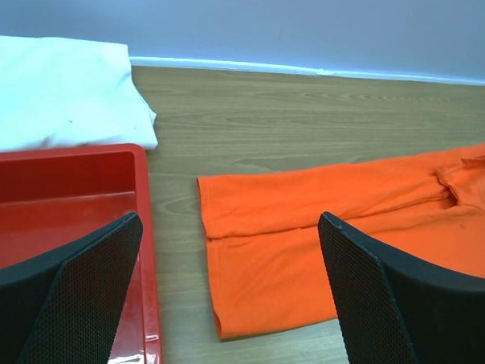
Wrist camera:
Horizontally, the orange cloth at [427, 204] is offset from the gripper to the right.
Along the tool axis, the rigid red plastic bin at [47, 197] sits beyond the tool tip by 15 cm.
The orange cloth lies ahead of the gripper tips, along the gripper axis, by 20 cm.
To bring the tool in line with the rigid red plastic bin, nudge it left.
